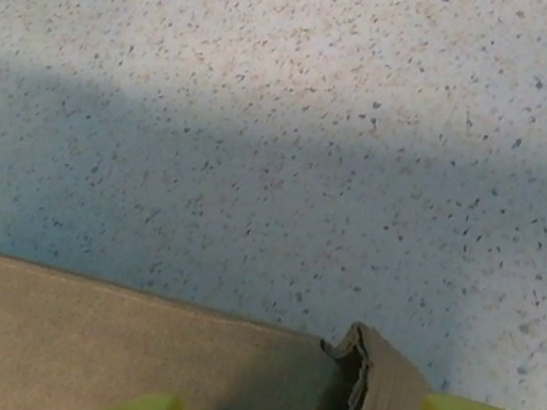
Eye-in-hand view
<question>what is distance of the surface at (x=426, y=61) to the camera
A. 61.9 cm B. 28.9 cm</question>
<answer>B.</answer>
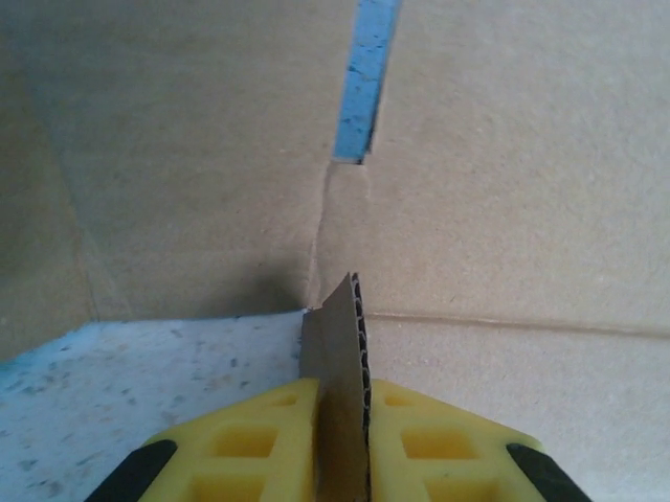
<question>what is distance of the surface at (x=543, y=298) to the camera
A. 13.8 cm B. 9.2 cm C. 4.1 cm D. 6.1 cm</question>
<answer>A.</answer>
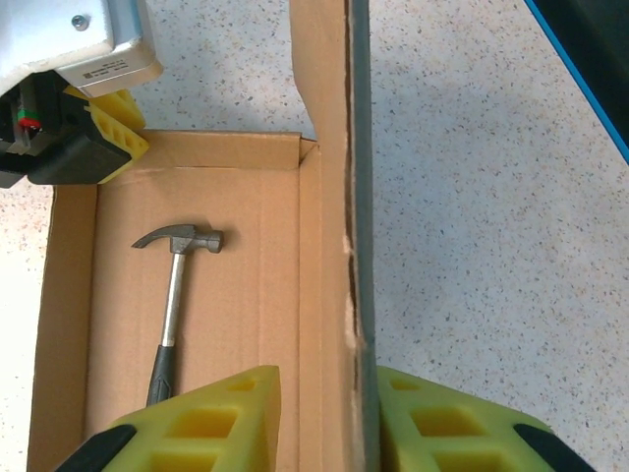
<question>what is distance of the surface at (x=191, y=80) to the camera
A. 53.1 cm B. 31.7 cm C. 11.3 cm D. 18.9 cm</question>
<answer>B.</answer>
